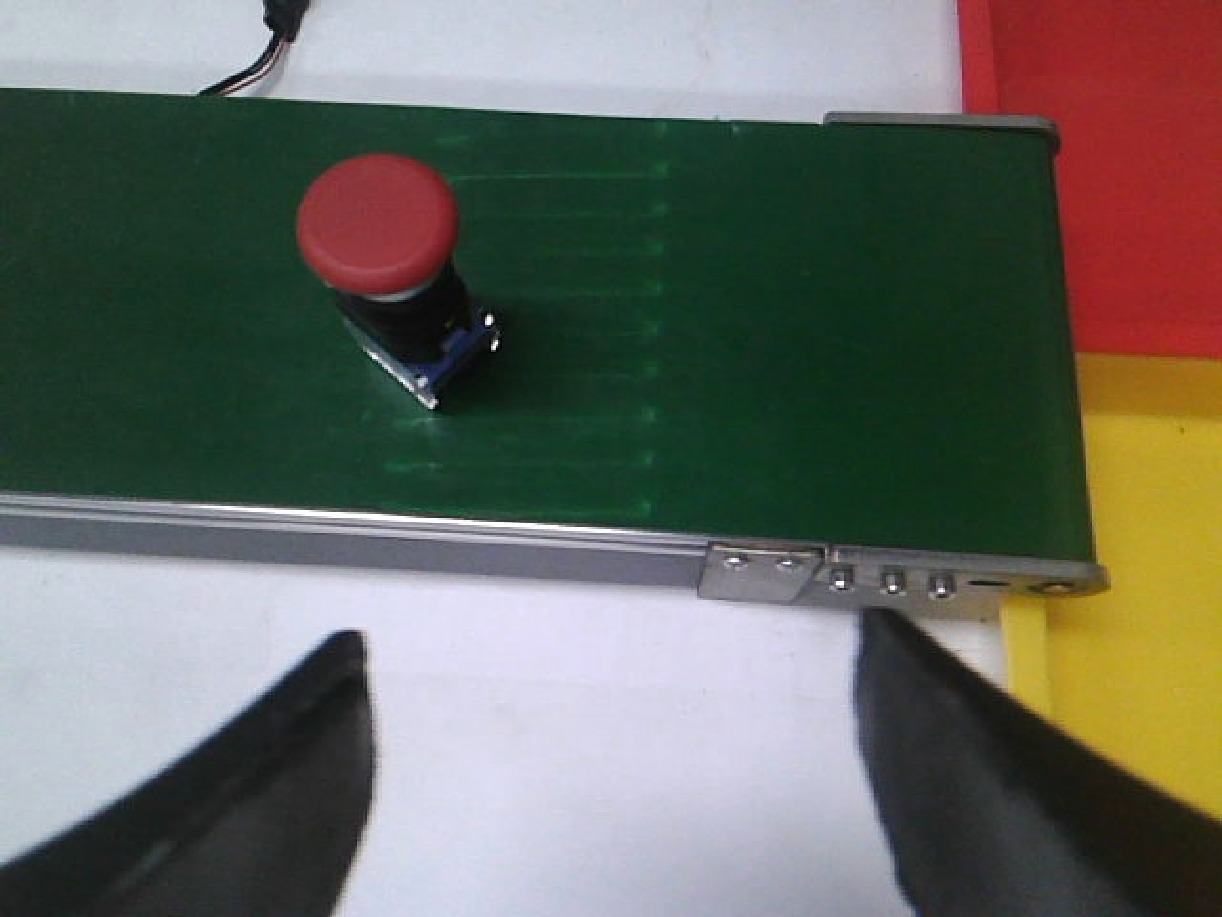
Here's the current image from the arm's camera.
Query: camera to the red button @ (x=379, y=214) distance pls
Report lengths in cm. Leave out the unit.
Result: 21.5
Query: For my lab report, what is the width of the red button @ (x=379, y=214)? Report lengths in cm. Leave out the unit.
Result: 3.6
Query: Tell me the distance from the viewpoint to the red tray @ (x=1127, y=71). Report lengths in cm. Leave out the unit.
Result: 41.2
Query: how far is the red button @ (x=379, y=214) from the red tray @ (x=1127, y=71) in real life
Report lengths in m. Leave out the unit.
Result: 0.357
